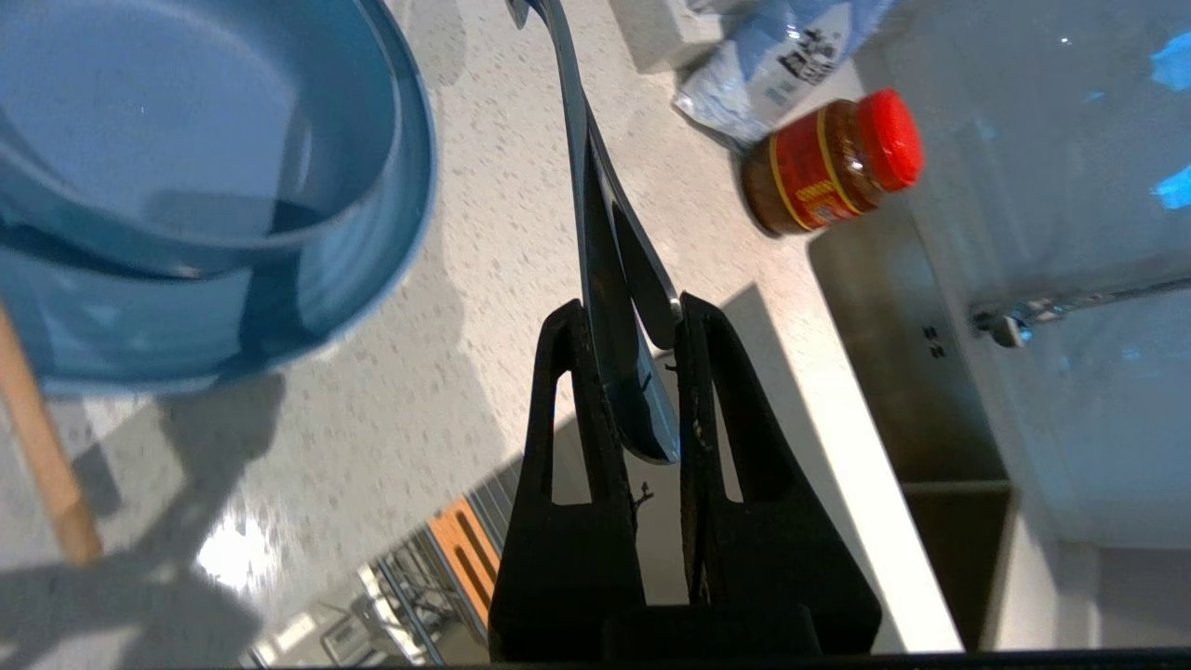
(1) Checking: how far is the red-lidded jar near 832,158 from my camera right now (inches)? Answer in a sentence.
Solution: The camera sees the red-lidded jar near 832,158 at a depth of 15.8 in.
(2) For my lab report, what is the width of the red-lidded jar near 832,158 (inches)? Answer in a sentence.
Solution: The real width of the red-lidded jar near 832,158 is roughly 3.1 in.
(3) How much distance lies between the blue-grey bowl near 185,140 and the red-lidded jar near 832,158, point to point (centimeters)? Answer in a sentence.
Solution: A straight line from the blue-grey bowl near 185,140 to the red-lidded jar near 832,158 would be 36.3 cm long.
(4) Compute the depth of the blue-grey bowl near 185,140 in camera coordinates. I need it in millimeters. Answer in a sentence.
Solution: From the viewpoint of this photo, the blue-grey bowl near 185,140 is 200 mm away.
